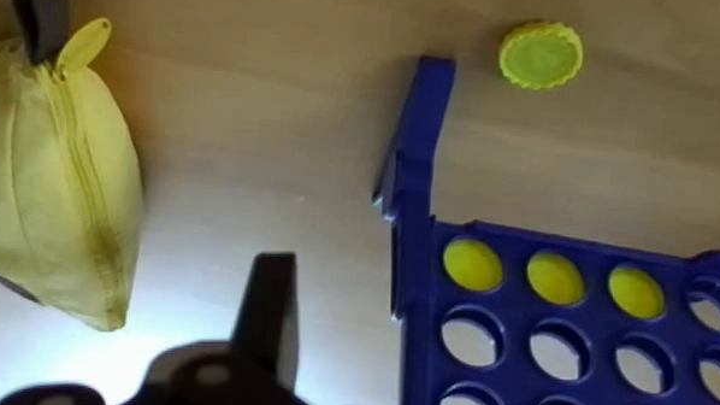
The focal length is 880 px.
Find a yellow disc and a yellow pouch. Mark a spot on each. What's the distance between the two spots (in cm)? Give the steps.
Yellow disc: at (541, 47), depth: about 34.2 cm
Yellow pouch: at (22, 140), depth: about 34.3 cm
Gap in the image plane: about 20.4 cm
Depth gap = 34.3 - 34.2 = 0.1 cm
Total distance = sqrt(gap in the image plane^2 + depth gap^2) = sqrt(20.4^2 + 0.1^2) = 20.4 cm
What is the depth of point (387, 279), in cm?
49.7
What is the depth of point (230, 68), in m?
0.369
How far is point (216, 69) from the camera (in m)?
0.369
